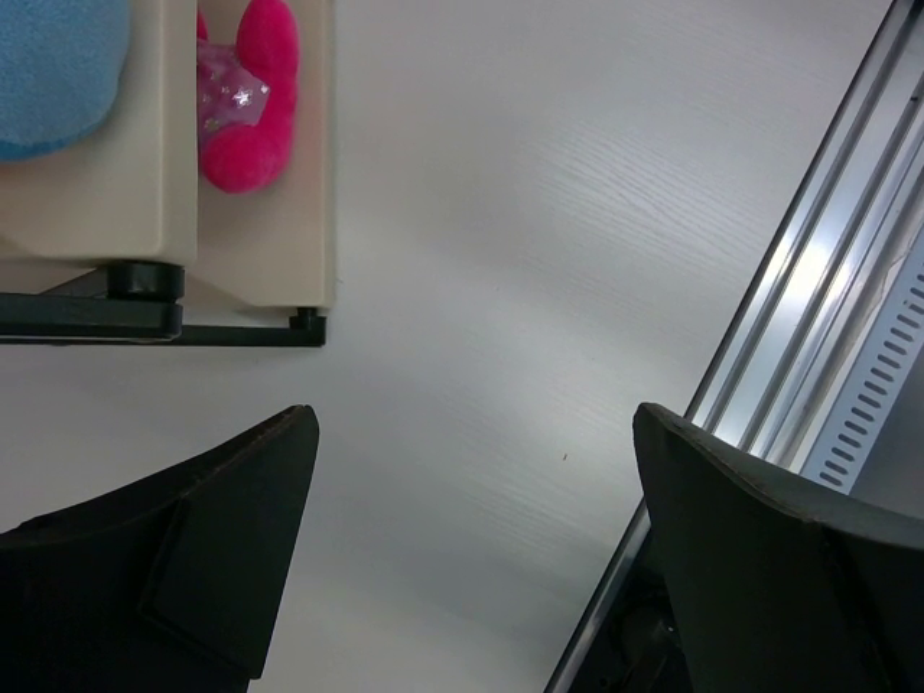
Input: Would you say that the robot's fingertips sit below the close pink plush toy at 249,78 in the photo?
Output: yes
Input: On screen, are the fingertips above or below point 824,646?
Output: above
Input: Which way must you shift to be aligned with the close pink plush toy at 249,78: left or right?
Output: left
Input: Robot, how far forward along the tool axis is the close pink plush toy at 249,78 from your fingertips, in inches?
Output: 10.1in
